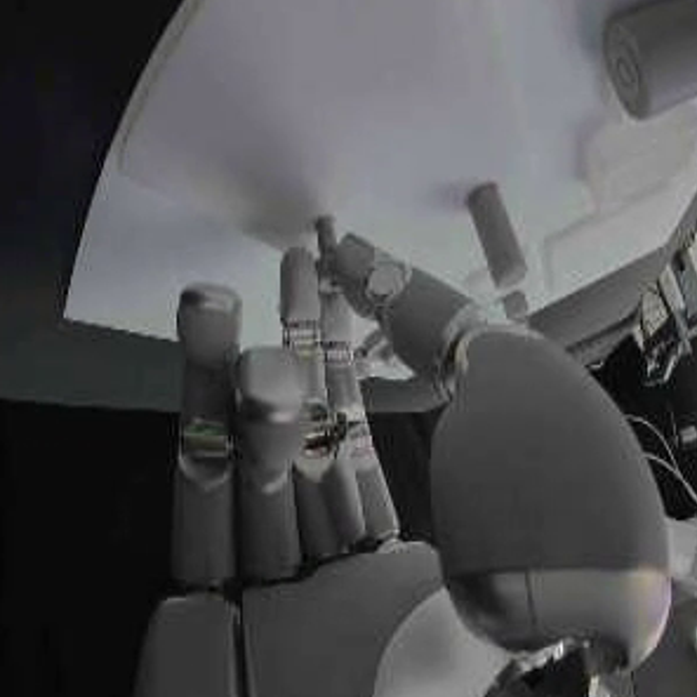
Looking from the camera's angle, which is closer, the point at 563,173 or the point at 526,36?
the point at 526,36

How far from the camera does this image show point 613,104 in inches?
3.97

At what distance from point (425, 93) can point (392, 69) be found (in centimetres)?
1.5

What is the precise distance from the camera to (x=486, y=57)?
0.085 m

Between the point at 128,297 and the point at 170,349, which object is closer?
the point at 128,297

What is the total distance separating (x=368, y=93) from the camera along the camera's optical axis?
0.297 ft

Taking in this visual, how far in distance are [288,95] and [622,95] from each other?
0.127 metres

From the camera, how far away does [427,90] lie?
0.306 ft

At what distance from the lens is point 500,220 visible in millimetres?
124

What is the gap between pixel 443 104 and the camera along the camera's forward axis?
9.9cm

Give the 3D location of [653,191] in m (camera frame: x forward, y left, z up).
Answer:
(0.156, -0.223, 0.100)

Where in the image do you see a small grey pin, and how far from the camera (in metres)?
(326, 236), 0.128 metres

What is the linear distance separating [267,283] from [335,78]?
106 mm

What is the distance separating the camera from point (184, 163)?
93 mm

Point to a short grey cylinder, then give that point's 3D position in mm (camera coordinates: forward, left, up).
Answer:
[495,231], at (124, -62, 41)

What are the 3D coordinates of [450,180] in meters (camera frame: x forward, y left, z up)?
(0.132, -0.044, 0.062)

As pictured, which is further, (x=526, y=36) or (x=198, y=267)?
(x=198, y=267)

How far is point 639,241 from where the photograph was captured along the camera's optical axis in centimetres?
22.9

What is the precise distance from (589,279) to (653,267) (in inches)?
6.37
